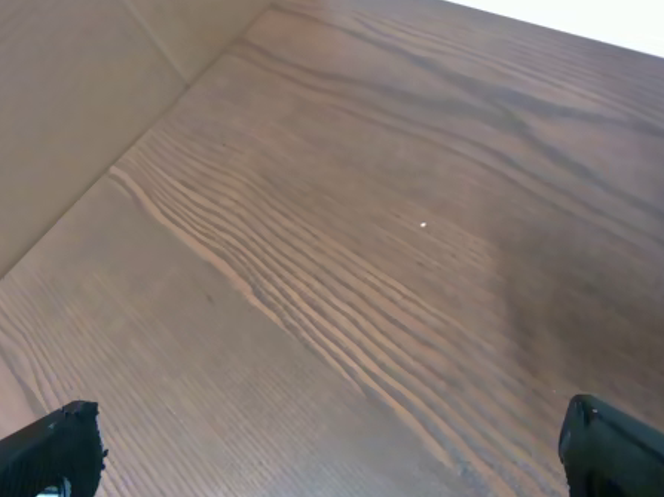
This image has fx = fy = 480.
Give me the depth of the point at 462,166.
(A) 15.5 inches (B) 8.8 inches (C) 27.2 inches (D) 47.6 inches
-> (A) 15.5 inches
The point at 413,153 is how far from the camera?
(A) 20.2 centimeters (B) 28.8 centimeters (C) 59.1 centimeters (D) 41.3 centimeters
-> (D) 41.3 centimeters
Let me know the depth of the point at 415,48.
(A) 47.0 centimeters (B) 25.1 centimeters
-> (A) 47.0 centimeters
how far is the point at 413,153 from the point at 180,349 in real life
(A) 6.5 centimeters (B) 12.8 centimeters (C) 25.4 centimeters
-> (C) 25.4 centimeters
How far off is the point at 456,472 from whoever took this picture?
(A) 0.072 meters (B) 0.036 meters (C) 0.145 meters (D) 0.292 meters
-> (D) 0.292 meters
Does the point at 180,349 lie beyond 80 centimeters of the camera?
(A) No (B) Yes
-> (A) No
